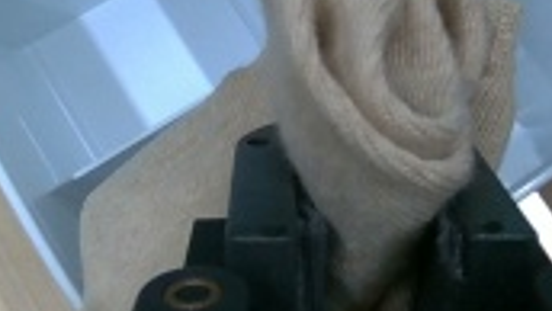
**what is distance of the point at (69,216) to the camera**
17.8 centimeters

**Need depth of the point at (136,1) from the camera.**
23.9 centimeters

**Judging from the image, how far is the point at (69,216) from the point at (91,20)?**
8.6 centimeters

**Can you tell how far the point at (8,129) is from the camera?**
17.4 centimeters

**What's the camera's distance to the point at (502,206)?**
7.6 centimeters

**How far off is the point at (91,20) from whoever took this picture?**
23.8 centimeters

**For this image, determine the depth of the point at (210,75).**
23.6 centimeters

